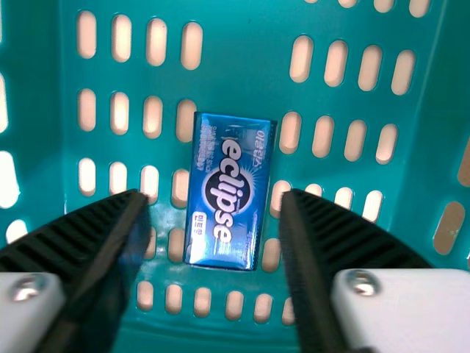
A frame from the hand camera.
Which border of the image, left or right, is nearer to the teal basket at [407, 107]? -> right
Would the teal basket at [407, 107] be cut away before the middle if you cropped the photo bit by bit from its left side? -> no
